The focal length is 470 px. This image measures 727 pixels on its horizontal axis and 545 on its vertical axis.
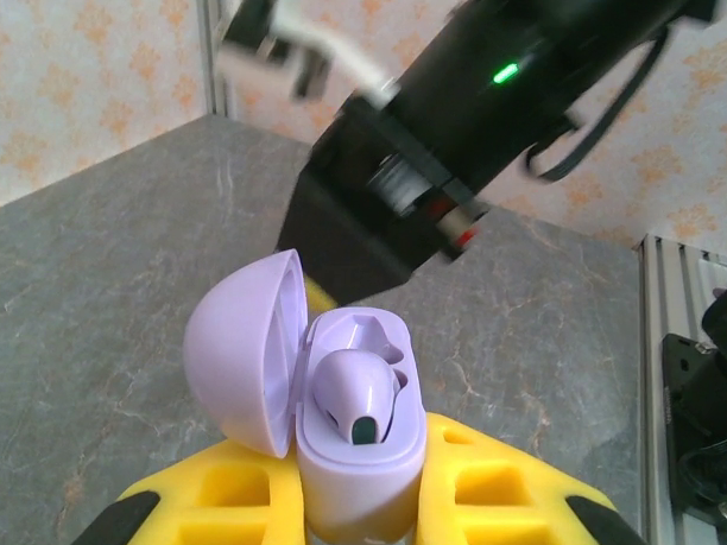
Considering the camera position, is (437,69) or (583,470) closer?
(437,69)

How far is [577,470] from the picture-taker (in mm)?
365

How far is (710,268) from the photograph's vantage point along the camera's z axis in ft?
1.980

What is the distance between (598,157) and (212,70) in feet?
2.047

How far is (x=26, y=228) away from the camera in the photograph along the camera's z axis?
50.7 cm

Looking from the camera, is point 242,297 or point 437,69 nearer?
point 242,297

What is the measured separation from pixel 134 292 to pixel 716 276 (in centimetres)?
68.6

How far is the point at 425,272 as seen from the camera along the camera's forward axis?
1.743 ft

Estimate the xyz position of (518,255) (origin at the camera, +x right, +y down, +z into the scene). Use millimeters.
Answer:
(191, -21, 578)

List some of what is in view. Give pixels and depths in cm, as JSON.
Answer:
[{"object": "case", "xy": [360, 477], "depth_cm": 6.3}]

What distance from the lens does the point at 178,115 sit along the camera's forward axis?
77.4cm

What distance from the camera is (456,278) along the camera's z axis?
530mm

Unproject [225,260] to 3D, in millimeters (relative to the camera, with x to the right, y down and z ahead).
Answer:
(-151, -13, 506)

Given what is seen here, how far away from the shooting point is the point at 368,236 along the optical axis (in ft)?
0.592

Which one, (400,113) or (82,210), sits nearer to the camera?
(400,113)

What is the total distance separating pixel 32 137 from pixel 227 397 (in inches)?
26.18

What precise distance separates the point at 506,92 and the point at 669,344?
434 mm

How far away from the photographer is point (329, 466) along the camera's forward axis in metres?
0.064
